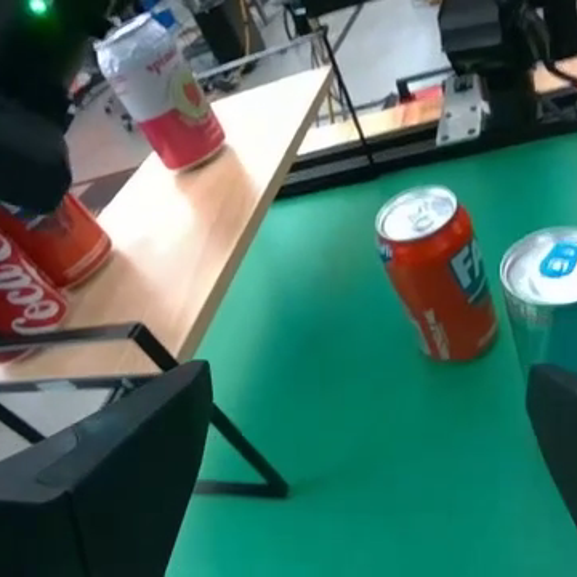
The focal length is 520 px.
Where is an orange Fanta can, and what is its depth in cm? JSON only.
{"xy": [438, 274], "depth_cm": 33.5}
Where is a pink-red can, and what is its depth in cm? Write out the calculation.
Location: (162, 98)
Endpoints: (128, 112), (193, 76)
Span in pixels = √((193 - 128)² + (112 - 76)²) = 74 px
Real span ≈ 6.2 cm
Distance = focal length × real span / span in pixels = 520 × 6.2 / 74 = 43.6 cm
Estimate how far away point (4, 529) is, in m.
0.048
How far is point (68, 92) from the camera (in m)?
0.248
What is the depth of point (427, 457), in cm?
35.0
